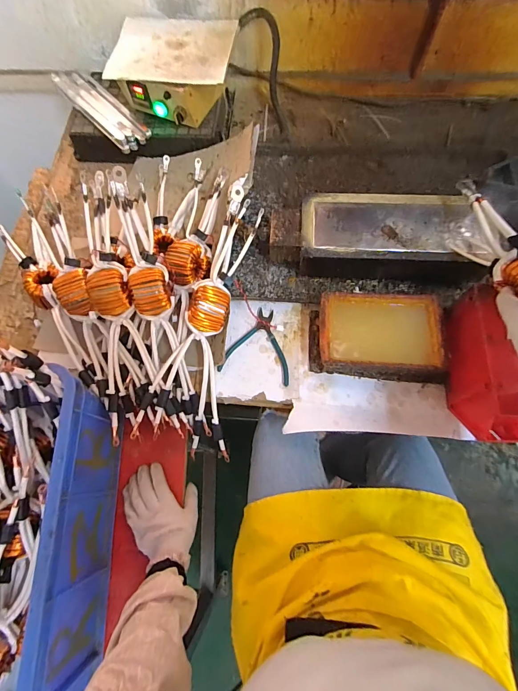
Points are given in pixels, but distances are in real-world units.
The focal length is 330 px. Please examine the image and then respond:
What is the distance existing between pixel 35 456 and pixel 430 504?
66.1 cm

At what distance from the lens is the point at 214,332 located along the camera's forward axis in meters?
0.603

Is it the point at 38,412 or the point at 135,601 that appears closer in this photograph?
the point at 135,601

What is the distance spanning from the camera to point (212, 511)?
105.4cm

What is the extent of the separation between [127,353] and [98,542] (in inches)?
12.90

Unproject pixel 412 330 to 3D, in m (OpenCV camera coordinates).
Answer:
(0.256, -0.026, 0.559)

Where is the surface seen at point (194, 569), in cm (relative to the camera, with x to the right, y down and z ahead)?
(-19.4, 66.9, 100.0)

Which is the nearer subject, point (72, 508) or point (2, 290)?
point (72, 508)

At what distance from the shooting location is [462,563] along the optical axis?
51.1 cm

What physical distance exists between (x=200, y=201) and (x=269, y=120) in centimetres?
30.6

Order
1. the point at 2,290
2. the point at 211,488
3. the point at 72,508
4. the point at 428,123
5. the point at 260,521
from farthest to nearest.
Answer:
the point at 211,488 > the point at 428,123 > the point at 2,290 > the point at 260,521 > the point at 72,508

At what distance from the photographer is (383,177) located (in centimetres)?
74.4

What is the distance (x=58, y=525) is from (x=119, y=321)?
321 mm

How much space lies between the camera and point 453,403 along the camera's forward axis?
56.9 cm

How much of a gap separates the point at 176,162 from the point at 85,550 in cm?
80.9

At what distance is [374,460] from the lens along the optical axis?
0.701m

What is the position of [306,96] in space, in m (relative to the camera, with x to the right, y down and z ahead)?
(0.124, -0.651, 0.876)

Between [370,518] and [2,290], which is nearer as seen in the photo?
[370,518]

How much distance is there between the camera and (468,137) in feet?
2.647

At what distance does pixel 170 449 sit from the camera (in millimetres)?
647

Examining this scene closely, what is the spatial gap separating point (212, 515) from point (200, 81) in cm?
113.9

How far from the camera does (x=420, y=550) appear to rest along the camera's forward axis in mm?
526

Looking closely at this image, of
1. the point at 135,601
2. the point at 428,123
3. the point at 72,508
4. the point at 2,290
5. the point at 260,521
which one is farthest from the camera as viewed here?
the point at 428,123
